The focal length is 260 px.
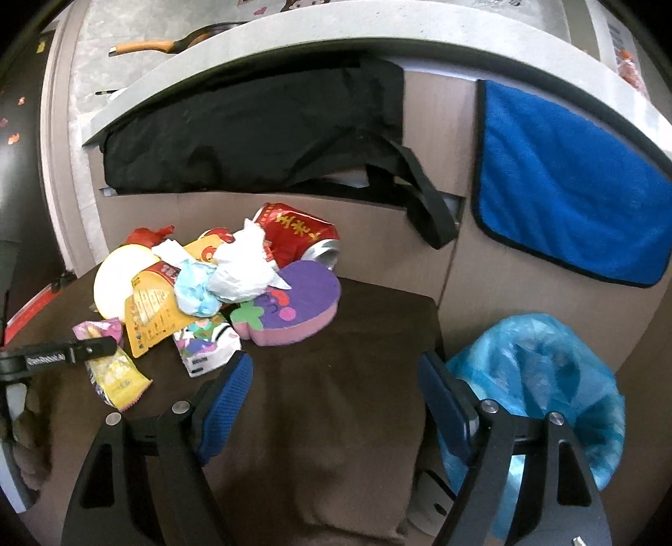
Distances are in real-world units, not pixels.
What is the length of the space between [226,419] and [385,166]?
0.763 feet

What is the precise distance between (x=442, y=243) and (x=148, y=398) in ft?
1.011

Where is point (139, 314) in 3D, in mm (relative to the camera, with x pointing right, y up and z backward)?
(-203, -31, -214)

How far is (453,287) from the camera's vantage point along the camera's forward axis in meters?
0.287

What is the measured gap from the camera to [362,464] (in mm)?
143

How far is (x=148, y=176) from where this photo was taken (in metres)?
0.353

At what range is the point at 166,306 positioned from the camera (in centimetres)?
22.6

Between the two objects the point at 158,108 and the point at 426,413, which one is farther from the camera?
the point at 158,108

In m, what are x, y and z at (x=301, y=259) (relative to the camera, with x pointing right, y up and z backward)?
(-0.035, 0.027, -0.281)

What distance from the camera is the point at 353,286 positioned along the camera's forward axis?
12.66 inches

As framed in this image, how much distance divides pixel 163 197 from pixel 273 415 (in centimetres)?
43.7

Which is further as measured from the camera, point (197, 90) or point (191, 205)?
point (191, 205)

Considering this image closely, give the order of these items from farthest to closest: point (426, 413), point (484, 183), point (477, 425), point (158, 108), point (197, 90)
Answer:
point (158, 108) > point (197, 90) > point (484, 183) > point (426, 413) > point (477, 425)

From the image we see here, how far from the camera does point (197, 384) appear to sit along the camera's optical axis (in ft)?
0.616

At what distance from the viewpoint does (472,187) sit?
223 millimetres

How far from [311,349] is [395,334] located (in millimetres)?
85

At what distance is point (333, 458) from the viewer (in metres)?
0.147

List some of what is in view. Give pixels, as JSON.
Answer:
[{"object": "blue towel", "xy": [562, 188]}]
